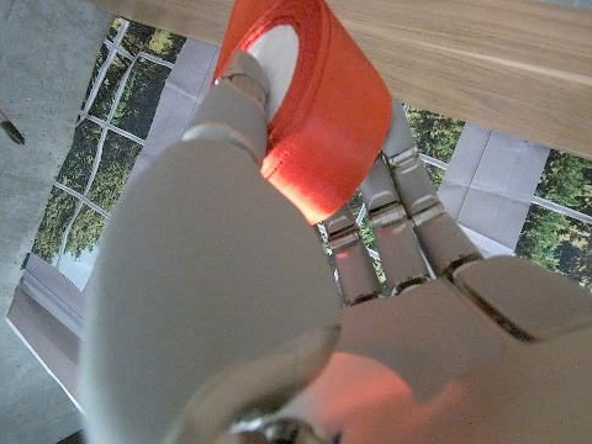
[request] Please tell me the depth of pixel (580,263) as seen from the camera. (Unit: millimeters) Use a full sentence.
[reply] The camera depth at pixel (580,263) is 399 millimeters.
[request] Which would the camera see as farther away: pixel (590,111) or pixel (428,151)? Use a full sentence.
[reply] Between pixel (590,111) and pixel (428,151), the object deeper in the scene is pixel (428,151).
[request] Checking: how far is pixel (46,164) from my camera right now? (Unit: millimeters) Use a full sentence.
[reply] The camera sees pixel (46,164) at a depth of 913 millimeters.
